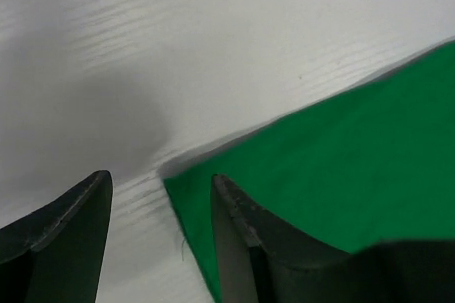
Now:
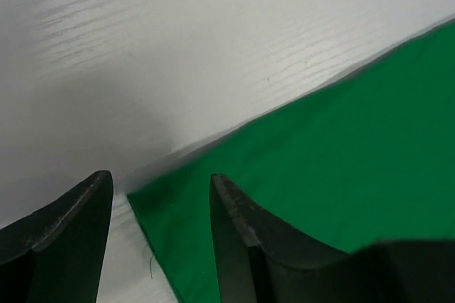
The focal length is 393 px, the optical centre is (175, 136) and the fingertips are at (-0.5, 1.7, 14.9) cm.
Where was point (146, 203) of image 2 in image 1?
[181, 189]
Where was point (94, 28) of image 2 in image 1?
[126, 30]
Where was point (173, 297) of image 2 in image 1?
[202, 281]
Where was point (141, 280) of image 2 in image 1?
[173, 263]
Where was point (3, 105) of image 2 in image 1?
[44, 97]
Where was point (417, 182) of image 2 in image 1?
[451, 183]
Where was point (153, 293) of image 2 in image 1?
[184, 276]
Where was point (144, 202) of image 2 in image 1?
[179, 188]
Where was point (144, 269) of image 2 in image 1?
[176, 252]
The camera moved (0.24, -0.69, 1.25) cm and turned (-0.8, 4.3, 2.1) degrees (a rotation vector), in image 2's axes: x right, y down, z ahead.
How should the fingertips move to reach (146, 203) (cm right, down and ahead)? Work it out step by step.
Same point in image 1: (181, 189)
Lens distortion: small
Without the rotation = (181, 189) rotated by (0.8, -4.3, -2.1) degrees = (153, 184)
Parallax in y = 184 - 203 = -19 px
Pixels from centre = 184 - 136 = 48 px
Depth = (focal length * move down - pixels from centre * move ahead) / parallax = (393 * (-0.69) - 48 * 1.25) / (-19) = (-271.17 - 60) / (-19) = -331.17 / (-19) = 17.4 cm
Right of the camera = (x - centre x) * depth / focal length = (146 - 175) * 17.4 / 393 = -1.3 cm
Down from the camera = (y - centre y) * depth / focal length = (203 - 136) * 17.4 / 393 = 3.0 cm
From the fingertips = (right, down, depth) - fingertips = (-1.3, 3.0, 17.4) - (-0.5, 1.7, 14.9) = (-0.8, 1.3, 2.5) cm
Between the fingers? no
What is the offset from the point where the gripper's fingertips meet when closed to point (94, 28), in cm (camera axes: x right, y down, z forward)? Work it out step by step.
Same point in image 1: (126, 30)
Lens distortion: small
Without the rotation = (126, 30) rotated by (0.8, -4.3, -2.1) degrees = (91, 25)
Parallax in x = 91 - 94 = -3 px, too small to triangulate
Depth ~ 14.8 cm
Right of the camera = (x - centre x) * depth / focal length = (94 - 175) * 14.8 / 393 = -3.1 cm
Down from the camera = (y - centre y) * depth / focal length = (28 - 136) * 14.8 / 393 = -4.1 cm
From the fingertips = (right, down, depth) - fingertips = (-3.1, -4.1, 14.8) - (-0.5, 1.7, 14.9) = (-2.6, -5.8, -0.1) cm
Between the fingers? no
